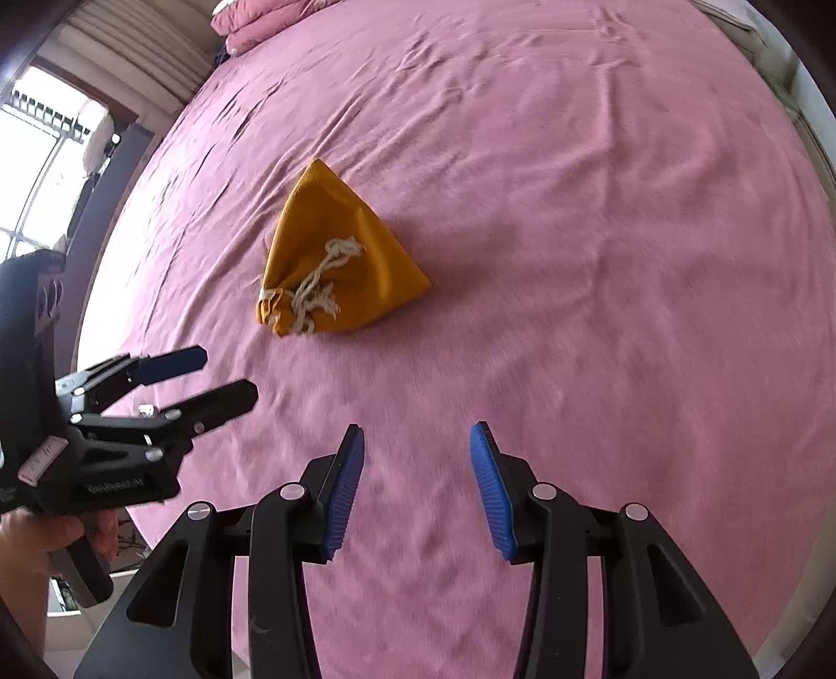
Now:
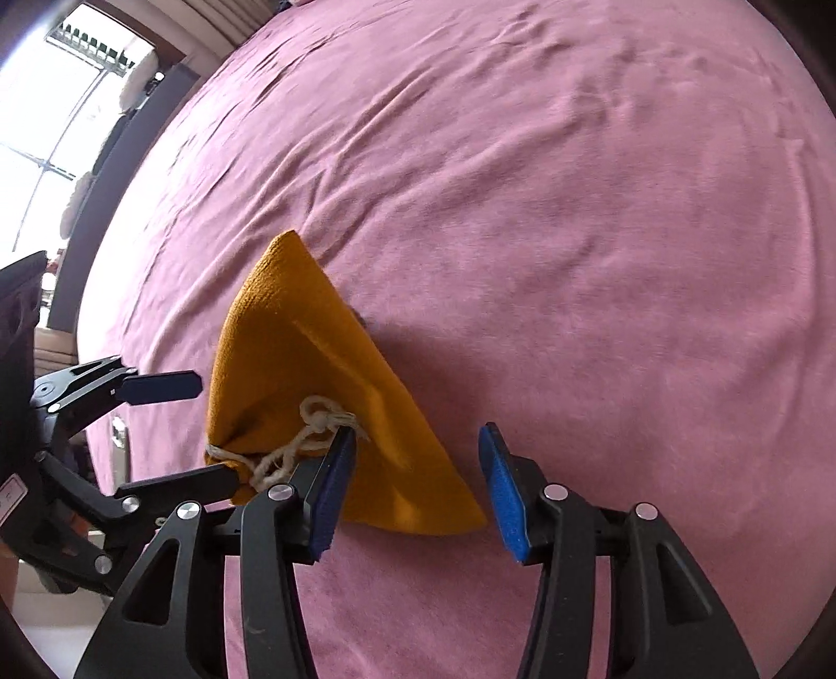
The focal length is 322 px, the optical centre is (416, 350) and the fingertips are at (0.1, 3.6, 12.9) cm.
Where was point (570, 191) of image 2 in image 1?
[442, 137]
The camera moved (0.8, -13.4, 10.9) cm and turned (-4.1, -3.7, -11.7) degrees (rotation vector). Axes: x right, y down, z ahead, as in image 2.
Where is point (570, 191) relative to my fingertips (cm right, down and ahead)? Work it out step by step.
In image 1: (442, 137)
Lens distortion: too large to triangulate
Estimated depth ~ 13.6 cm
Right of the camera ~ 7.9 cm
Down from the camera ~ -8.1 cm
Offset = (right, down, depth) - fingertips = (7.9, -8.1, 13.6) - (0.1, 3.6, 12.9) = (7.8, -11.7, 0.7) cm
Between the fingers? no
